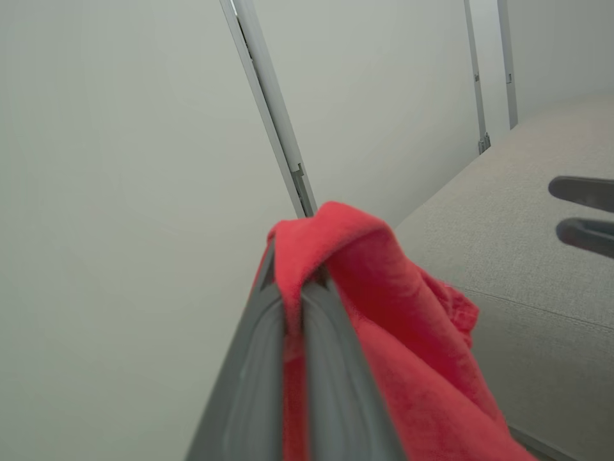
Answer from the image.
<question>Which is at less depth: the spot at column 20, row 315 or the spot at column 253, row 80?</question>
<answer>The spot at column 20, row 315</answer>
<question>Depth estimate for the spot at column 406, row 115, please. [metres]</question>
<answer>1.073 m</answer>
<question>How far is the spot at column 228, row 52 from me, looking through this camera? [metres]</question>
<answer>0.613 m</answer>
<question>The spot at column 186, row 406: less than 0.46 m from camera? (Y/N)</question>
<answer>N</answer>
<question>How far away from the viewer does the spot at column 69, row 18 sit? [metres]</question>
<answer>0.436 m</answer>
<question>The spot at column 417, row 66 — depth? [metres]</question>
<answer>1.087 m</answer>
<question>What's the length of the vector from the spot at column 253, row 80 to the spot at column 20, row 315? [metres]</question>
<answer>0.591 m</answer>
